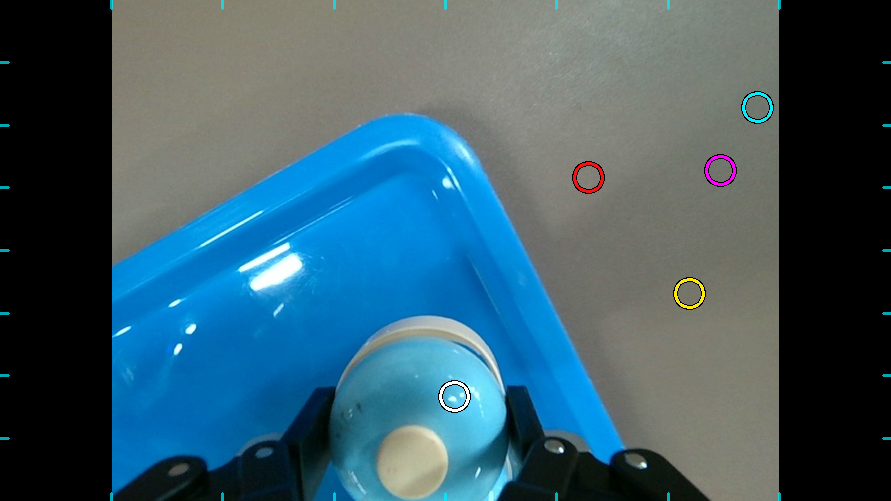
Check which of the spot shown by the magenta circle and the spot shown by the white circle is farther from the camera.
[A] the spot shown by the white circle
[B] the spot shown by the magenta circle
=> [B] the spot shown by the magenta circle
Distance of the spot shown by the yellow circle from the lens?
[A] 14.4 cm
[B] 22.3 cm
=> [B] 22.3 cm
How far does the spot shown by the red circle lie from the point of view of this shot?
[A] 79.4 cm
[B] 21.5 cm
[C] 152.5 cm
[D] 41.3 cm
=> [B] 21.5 cm
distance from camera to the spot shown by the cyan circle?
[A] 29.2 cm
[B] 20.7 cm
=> [B] 20.7 cm
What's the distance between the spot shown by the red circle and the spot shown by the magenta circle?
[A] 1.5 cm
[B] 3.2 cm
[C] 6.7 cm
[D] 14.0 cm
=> [C] 6.7 cm
